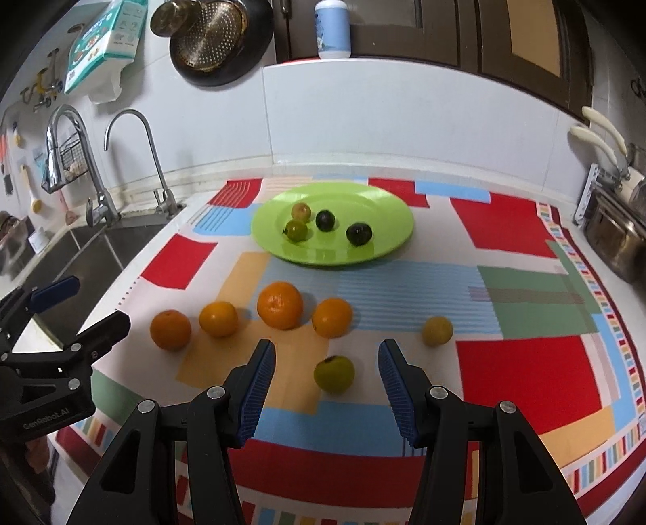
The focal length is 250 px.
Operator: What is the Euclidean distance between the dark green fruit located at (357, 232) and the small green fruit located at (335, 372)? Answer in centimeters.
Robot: Straight line: 16.7 centimeters.
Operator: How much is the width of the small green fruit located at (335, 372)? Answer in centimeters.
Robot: Just about 2.8 centimeters.
